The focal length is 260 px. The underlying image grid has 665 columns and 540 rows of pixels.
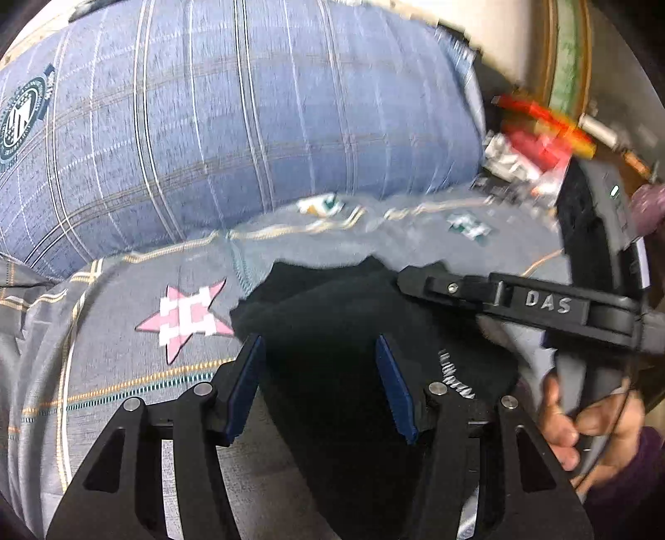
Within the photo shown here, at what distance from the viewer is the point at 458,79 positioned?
43.8cm

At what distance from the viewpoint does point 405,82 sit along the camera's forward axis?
0.390 m

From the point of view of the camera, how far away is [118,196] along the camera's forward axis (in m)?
0.255

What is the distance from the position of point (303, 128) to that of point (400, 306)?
0.318 meters

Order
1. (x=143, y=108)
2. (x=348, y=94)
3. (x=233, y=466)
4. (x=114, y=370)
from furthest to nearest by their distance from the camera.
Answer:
(x=348, y=94) > (x=143, y=108) > (x=114, y=370) > (x=233, y=466)

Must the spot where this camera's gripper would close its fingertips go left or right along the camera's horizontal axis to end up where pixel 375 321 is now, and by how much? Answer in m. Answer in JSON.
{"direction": "right", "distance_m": 0.033}

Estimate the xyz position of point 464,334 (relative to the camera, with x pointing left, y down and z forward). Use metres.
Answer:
(-0.096, 0.041, 0.147)

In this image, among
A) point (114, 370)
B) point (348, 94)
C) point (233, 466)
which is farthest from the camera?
point (348, 94)

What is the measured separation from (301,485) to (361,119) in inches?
19.10

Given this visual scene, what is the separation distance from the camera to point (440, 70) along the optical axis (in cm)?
41.8

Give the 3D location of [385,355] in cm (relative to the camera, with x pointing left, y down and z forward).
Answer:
(-2.8, 3.5, 10.2)

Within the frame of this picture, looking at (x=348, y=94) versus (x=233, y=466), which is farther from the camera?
(x=348, y=94)

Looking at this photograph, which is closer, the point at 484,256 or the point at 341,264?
the point at 341,264

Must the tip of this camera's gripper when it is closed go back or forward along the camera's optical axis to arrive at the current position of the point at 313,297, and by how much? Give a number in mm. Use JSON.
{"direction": "forward", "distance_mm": 35}

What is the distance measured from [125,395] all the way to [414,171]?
1.891 ft

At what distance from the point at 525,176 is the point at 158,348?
80.7 cm

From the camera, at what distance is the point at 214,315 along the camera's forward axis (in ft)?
0.715

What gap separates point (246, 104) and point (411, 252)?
30.0cm

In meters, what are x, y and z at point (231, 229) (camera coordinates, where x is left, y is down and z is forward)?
(0.127, -0.062, 0.350)

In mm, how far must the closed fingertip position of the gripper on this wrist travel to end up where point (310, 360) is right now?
15

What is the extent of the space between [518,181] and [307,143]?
1.847 ft

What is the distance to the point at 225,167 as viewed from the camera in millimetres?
318

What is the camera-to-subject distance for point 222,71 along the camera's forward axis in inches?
10.18

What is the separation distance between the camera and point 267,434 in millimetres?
146

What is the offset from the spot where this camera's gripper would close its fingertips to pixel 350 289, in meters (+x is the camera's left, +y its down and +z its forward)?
(-0.021, -0.023, 0.038)

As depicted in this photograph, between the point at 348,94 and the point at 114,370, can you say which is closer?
the point at 114,370

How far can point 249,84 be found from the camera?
0.285 meters
